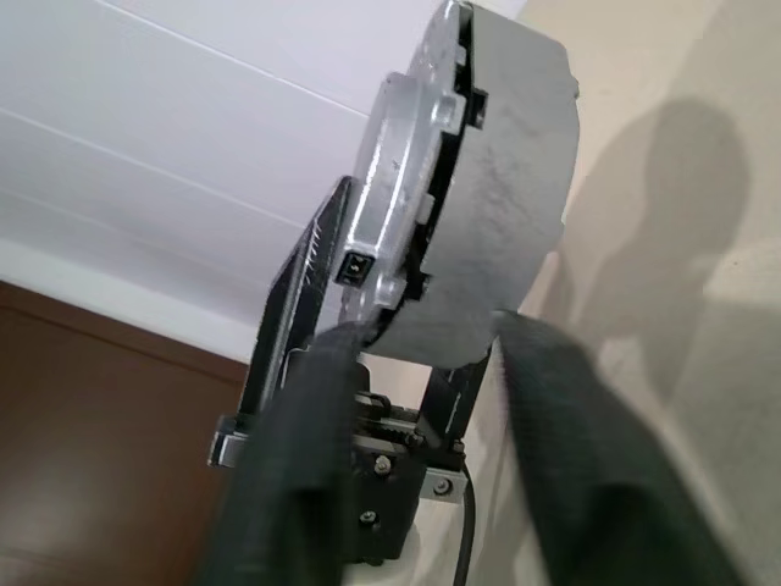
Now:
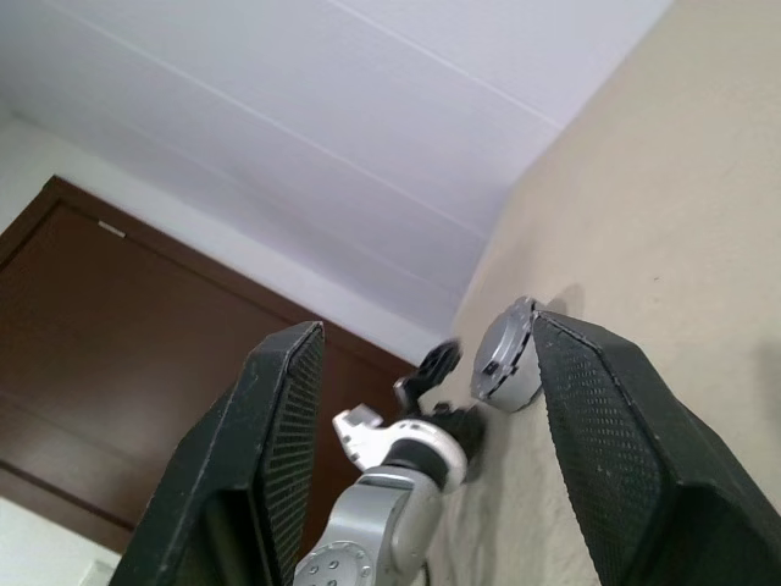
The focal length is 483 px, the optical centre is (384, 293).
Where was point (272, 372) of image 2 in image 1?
on the gripper
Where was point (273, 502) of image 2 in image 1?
on the gripper
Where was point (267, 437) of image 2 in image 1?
on the gripper
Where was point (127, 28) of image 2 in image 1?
out of view
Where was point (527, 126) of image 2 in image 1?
hidden
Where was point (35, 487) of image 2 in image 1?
out of view
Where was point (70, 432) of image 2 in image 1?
out of view
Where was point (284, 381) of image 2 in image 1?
on the gripper
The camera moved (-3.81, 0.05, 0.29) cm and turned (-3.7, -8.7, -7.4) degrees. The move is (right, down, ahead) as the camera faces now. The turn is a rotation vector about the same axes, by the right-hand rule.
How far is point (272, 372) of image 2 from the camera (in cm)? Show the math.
In image 1: it moves with the camera, so can't triangulate
Depth ≈ 7.3 cm
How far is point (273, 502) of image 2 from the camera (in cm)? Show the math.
In image 1: it moves with the camera, so can't triangulate
Depth ≈ 6.4 cm
